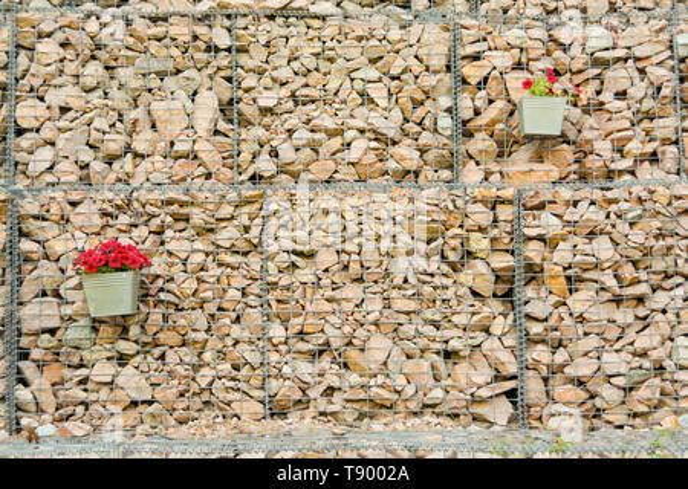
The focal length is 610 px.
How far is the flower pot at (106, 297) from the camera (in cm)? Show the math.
Opposite edges: (83, 294), (139, 294)
Real size: about 34.3 cm
Size in pixels = 139 - 83 = 56 px
Depth = focal length * real size / size in pixels = 610 * 34.3 / 56 = 373.6 cm
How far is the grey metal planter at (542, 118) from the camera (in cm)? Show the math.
Opposite edges: (518, 113), (565, 113)
Real size: about 30.3 cm
Size in pixels = 565 - 518 = 47 px
Depth = focal length * real size / size in pixels = 610 * 30.3 / 47 = 393.3 cm
